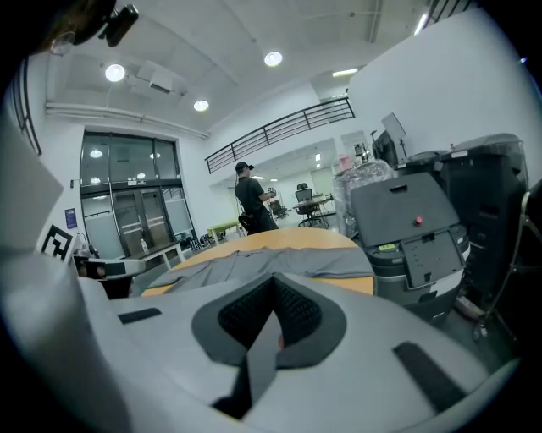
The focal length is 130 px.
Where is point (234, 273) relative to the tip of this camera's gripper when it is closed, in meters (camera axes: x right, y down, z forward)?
(-0.148, 0.194, 0.360)

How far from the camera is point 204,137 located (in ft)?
16.749

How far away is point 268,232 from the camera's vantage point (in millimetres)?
964

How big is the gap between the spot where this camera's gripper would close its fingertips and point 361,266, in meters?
0.348

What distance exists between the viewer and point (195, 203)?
4547mm

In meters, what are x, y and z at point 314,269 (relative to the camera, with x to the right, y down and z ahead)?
(0.124, 0.174, 0.354)

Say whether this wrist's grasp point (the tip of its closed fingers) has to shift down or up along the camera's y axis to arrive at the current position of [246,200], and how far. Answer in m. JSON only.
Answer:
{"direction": "up", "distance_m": 0.196}

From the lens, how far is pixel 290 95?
3.656 metres

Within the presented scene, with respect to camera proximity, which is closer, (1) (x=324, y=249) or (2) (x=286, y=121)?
(1) (x=324, y=249)

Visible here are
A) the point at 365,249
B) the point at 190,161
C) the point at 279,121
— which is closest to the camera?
the point at 365,249

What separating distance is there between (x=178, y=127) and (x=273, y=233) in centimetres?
583.8

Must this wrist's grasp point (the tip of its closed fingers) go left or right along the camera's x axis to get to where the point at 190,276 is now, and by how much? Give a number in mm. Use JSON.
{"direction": "left", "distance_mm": 370}

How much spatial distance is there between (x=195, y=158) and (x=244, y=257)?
230.28 inches

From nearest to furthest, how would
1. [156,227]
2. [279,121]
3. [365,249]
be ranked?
1. [365,249]
2. [156,227]
3. [279,121]

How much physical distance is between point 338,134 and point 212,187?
17.765 feet

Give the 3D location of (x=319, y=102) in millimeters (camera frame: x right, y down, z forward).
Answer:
(1557, -3662, 3380)

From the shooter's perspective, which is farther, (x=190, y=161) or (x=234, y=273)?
(x=190, y=161)

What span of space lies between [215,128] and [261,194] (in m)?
5.553

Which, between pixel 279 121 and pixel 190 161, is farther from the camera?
pixel 190 161

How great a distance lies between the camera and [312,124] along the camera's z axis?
11.909 ft

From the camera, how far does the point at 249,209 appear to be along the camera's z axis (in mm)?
1569

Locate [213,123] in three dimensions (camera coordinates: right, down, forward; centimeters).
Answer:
(-264.7, -390.9, 473.1)

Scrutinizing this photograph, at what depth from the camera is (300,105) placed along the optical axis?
3.616 m

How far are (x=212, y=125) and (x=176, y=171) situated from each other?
2606 mm

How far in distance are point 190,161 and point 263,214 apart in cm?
491.7

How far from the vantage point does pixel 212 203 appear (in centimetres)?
539.8

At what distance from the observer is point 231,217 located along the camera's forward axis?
635.1 centimetres
